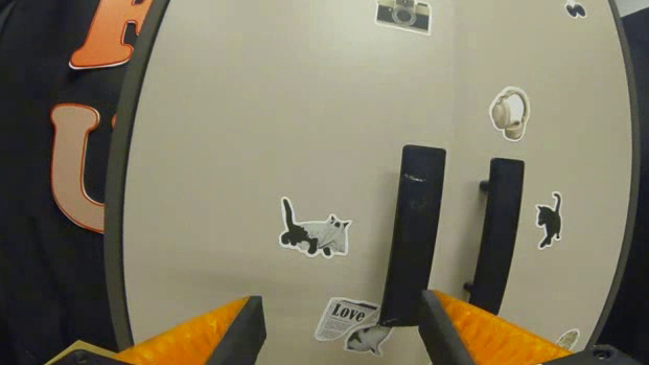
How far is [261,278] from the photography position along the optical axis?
9.75 inches

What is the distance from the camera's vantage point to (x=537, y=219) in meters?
0.27

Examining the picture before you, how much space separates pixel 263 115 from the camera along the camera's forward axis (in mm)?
249

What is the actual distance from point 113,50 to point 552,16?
2.917 ft

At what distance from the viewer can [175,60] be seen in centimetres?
24.3

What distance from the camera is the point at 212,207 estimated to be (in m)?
0.24

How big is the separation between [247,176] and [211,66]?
0.347 feet

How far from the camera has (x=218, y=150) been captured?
9.68 inches

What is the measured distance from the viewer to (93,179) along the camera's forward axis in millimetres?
668

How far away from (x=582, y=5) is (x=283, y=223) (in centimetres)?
45.4

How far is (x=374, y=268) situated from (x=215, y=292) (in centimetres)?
12.7

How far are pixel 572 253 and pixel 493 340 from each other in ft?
0.84

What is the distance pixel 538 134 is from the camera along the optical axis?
0.27m

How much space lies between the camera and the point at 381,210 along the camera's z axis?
25.4cm

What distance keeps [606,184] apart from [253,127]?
1.209 ft

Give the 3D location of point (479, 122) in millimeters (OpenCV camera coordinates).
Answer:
(133, -56, 261)

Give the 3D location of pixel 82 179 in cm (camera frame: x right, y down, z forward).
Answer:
(-59.0, 1.1, 66.1)

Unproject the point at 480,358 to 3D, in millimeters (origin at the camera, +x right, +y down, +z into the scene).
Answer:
(51, 70, 90)
